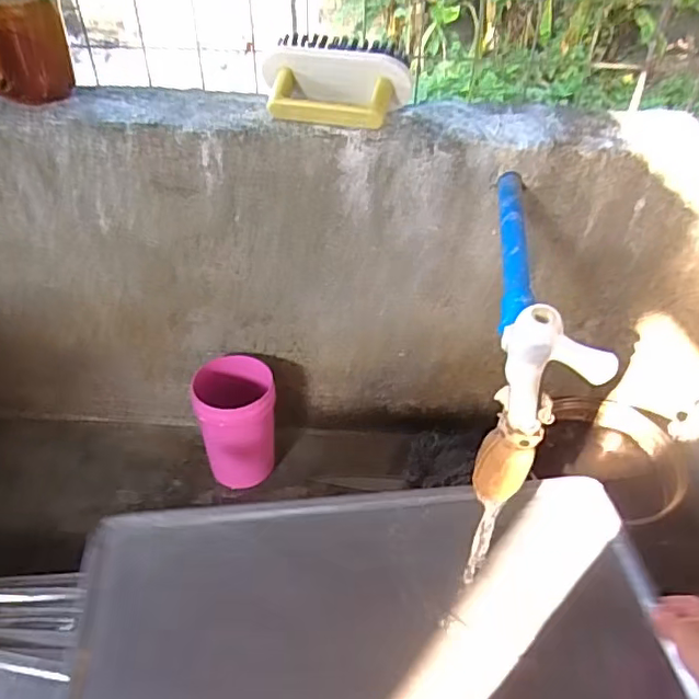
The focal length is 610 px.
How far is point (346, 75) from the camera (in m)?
0.520
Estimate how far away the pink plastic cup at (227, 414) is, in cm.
70.4
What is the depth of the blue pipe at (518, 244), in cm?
48.8
